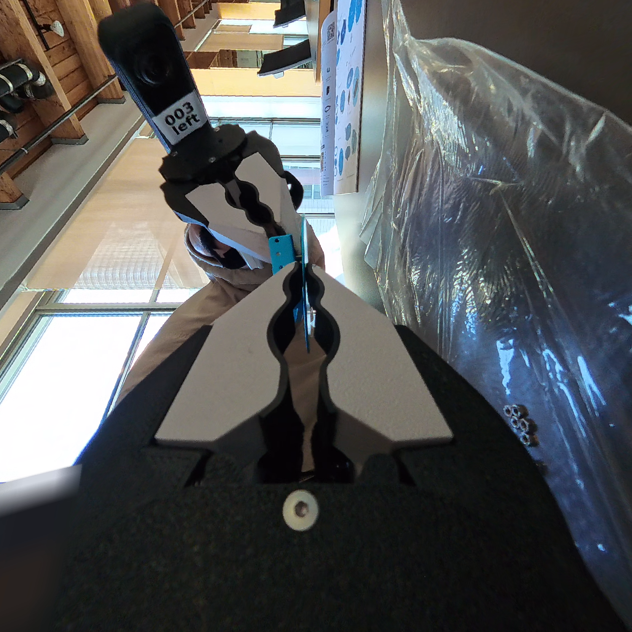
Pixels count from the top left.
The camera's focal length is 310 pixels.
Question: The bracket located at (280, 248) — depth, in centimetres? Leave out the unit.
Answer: 16.6

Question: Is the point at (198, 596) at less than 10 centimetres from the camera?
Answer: yep

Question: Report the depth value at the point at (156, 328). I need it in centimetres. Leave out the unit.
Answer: 231.3

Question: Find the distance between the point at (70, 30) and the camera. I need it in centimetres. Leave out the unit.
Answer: 328.8

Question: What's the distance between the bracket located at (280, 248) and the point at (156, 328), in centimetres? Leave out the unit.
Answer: 246.3

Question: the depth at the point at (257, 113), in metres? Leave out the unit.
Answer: 4.288

